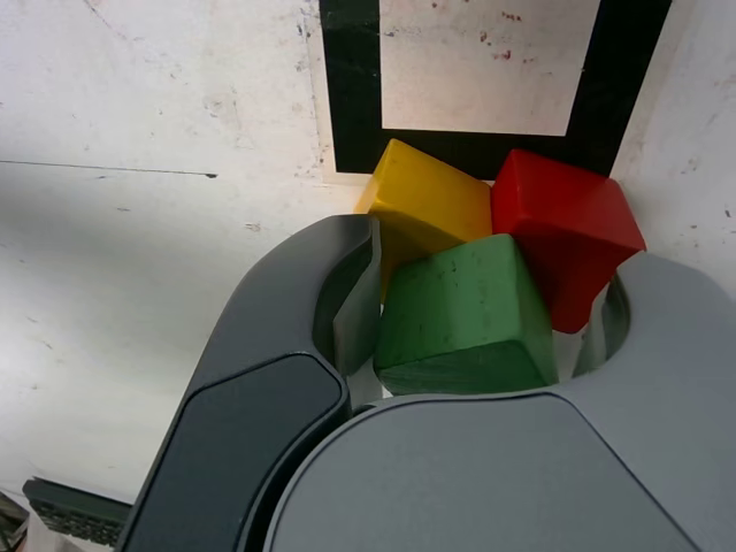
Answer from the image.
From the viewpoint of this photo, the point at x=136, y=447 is 39.4 cm away.
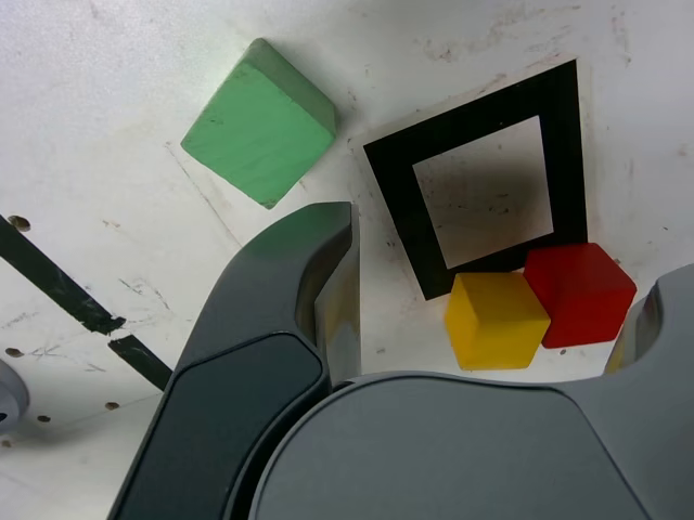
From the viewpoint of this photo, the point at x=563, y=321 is 21.9 cm away.
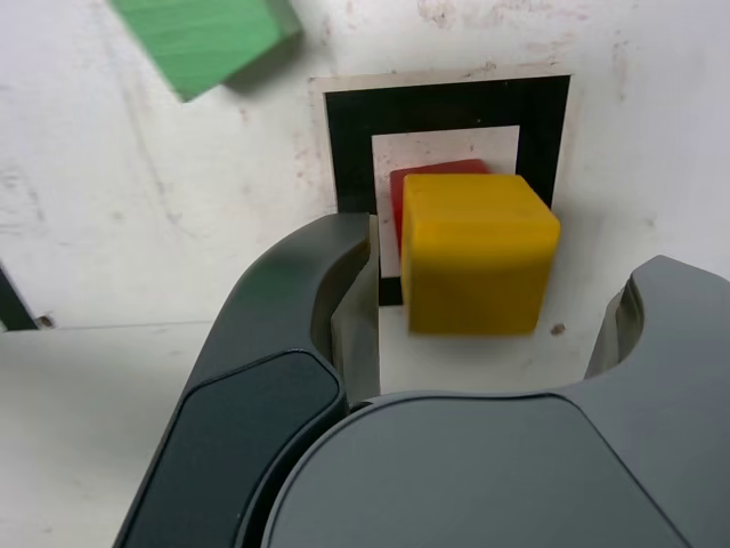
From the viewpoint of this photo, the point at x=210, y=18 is 12.7 cm away.
